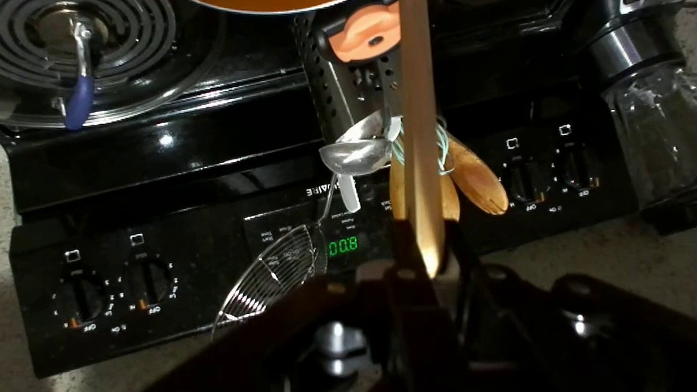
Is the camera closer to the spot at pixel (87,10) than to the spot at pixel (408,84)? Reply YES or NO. NO
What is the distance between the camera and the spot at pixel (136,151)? 24.3 inches
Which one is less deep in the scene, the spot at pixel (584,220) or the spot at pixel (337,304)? the spot at pixel (337,304)
